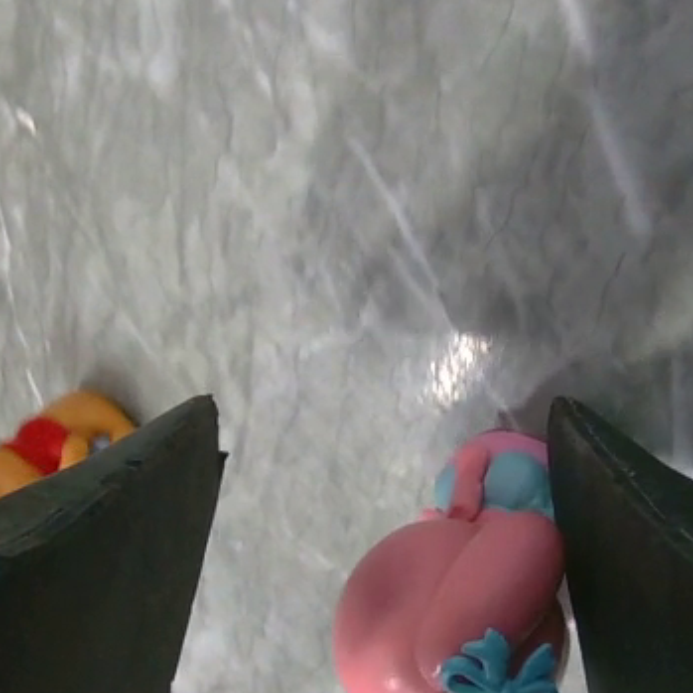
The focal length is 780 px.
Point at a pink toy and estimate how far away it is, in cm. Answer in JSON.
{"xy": [449, 624], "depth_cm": 11.9}
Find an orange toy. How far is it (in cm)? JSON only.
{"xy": [80, 423], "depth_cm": 21.1}
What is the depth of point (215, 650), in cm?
25.1
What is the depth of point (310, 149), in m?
0.16
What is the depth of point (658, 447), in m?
0.14
